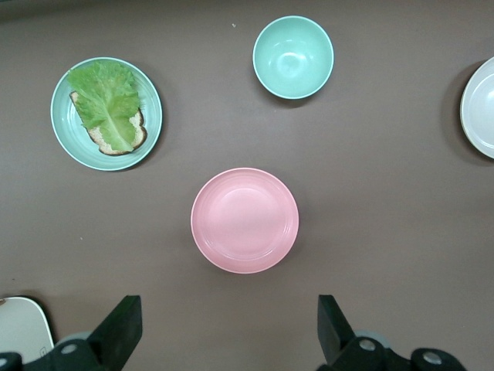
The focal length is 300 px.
[request] Tell me whether the jaws would still fall short of the pink plate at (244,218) once pushed 0.8 metres along their axis. (yes/no)
[reply] no
